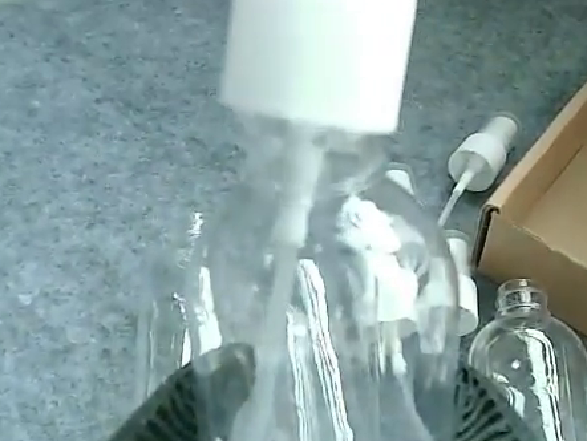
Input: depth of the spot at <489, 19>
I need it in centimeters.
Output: 36.4 cm
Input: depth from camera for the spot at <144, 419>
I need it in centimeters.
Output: 9.5 cm
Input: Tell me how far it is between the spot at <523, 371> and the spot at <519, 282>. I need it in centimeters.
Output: 3.4 cm
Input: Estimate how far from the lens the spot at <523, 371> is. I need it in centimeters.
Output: 20.3 cm
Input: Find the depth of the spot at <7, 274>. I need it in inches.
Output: 10.9 in
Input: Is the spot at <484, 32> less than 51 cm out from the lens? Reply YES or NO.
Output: YES
